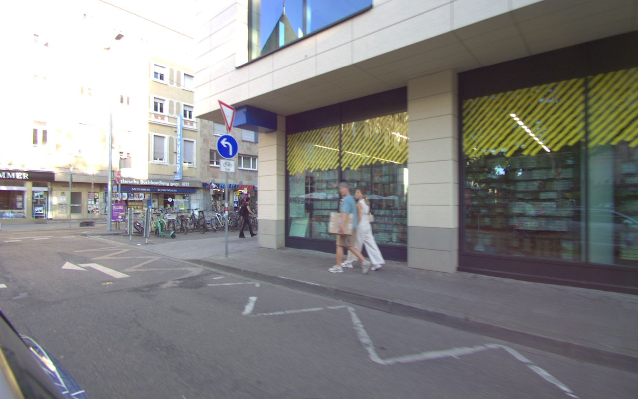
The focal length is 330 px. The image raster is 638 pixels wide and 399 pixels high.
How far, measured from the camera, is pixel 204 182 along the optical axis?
3383 centimetres

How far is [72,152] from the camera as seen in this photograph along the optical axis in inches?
1000

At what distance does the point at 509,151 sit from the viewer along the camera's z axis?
5943 mm

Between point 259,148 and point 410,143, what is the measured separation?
15.3 feet

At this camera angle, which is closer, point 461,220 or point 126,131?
point 461,220

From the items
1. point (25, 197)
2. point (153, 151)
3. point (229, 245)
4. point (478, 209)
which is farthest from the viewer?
point (153, 151)

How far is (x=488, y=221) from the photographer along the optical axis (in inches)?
242

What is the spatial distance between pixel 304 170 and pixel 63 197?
984 inches

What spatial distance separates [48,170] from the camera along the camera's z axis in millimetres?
24159

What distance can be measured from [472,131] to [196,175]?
30462 mm

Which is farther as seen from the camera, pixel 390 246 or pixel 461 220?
pixel 390 246

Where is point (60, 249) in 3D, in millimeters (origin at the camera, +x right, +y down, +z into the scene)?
(-8113, 1582, 10597)

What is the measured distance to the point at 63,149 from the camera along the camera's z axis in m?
25.0

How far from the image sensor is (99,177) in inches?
1049

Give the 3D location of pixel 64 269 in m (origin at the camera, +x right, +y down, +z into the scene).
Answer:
(-5.54, 1.53, 7.37)

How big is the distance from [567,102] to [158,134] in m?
31.3

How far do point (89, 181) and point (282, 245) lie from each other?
2326 cm

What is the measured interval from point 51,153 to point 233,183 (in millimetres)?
15993

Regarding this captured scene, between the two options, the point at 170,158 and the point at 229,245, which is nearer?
the point at 229,245

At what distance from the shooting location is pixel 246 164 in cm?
3857

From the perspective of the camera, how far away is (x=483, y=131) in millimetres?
6242

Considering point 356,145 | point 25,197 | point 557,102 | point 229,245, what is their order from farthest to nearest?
point 25,197, point 229,245, point 356,145, point 557,102

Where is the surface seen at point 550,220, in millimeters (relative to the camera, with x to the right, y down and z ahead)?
(7808, 701, 10970)
